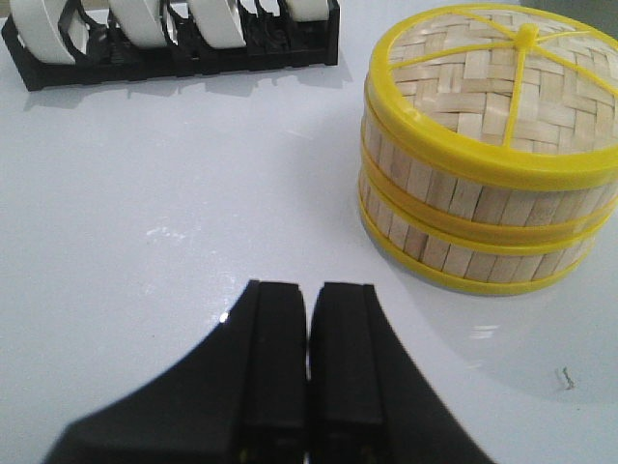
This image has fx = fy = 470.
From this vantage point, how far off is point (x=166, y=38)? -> 60.1 cm.
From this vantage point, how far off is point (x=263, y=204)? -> 46.9 cm.
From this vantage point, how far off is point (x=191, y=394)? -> 7.3 cm.
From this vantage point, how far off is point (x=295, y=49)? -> 63.1 cm.
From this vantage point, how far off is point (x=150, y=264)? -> 41.5 cm.
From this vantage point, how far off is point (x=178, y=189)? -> 48.0 cm.
